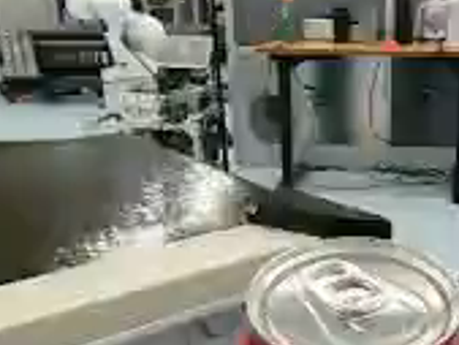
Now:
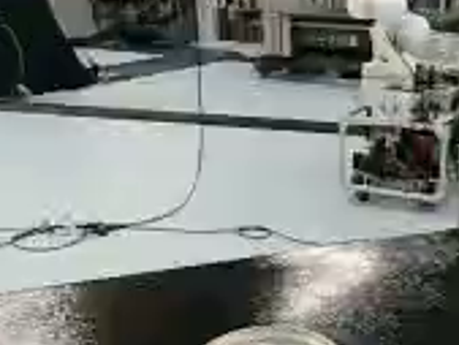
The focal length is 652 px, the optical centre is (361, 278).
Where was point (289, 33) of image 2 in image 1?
[32, 53]
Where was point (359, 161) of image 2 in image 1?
hidden
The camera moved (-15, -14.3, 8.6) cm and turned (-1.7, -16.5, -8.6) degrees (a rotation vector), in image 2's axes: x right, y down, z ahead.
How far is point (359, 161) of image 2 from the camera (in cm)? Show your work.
In image 1: hidden, so can't triangulate
Depth ≈ 317.2 cm
